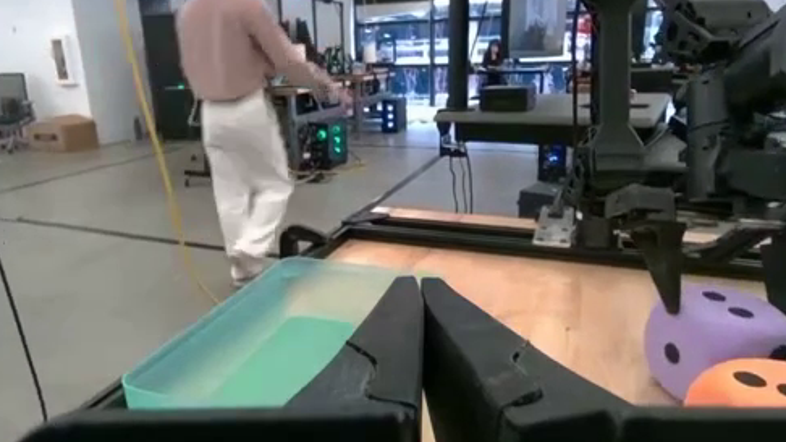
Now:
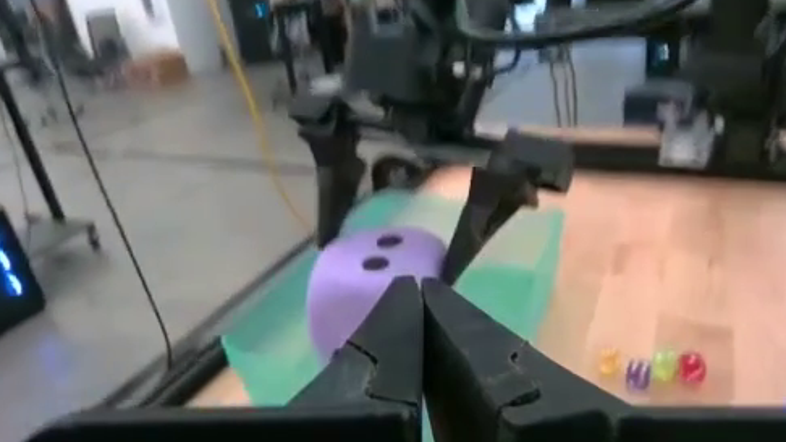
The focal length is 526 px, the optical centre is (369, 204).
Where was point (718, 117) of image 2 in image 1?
[579, 208]
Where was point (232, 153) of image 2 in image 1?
[136, 224]
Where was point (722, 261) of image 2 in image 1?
[579, 328]
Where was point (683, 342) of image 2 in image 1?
hidden
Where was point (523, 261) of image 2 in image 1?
hidden
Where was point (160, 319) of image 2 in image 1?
[35, 400]
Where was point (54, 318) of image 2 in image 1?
out of view
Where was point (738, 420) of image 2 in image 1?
on the gripper
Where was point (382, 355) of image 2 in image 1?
on the gripper
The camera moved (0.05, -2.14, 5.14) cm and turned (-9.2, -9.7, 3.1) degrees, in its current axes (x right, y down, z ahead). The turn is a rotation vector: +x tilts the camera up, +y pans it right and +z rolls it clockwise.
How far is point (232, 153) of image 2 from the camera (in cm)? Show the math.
In image 1: (136, 224)
Lens distortion: small
Without the rotation = (136, 224) rotated by (9.2, 9.7, -3.1) degrees = (234, 150)
Shift in y = 150 - 153 = -3 px, too small to triangulate
Depth ≈ 392.5 cm
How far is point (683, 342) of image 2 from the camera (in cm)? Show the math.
In image 1: hidden, so can't triangulate
Depth ≈ 38.1 cm
